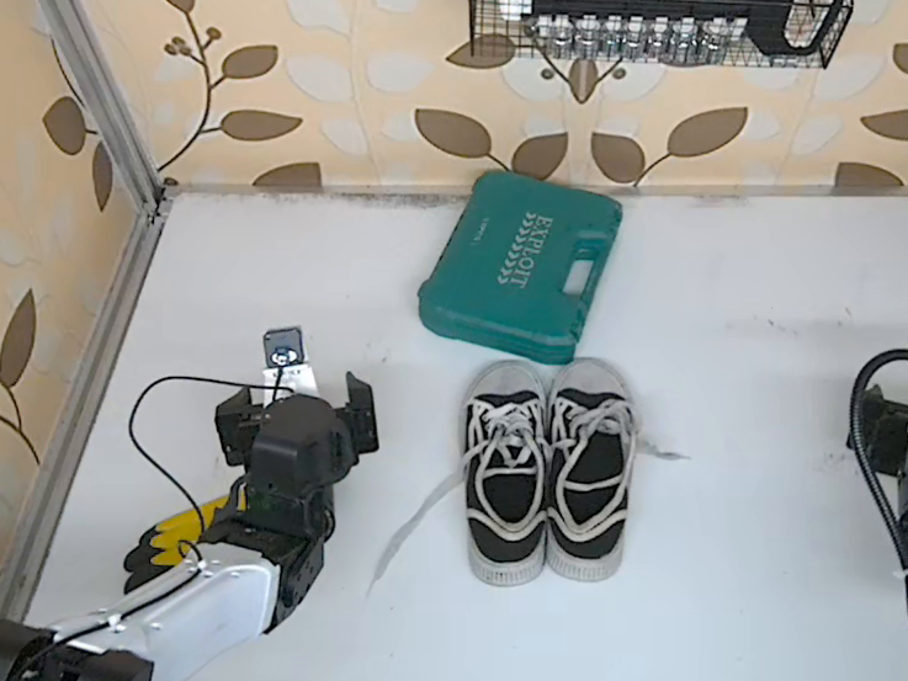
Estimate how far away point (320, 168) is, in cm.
124.9
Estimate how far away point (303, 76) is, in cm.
112.0
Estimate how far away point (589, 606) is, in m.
0.874
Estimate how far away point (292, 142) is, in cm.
120.1
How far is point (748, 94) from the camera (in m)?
1.143
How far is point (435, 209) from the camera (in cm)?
121.4
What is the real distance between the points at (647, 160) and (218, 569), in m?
0.813
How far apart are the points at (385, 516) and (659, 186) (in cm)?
59.8
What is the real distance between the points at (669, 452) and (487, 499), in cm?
21.6
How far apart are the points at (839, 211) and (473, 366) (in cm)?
55.3
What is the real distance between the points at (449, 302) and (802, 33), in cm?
47.9
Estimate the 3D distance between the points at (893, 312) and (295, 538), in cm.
76.9
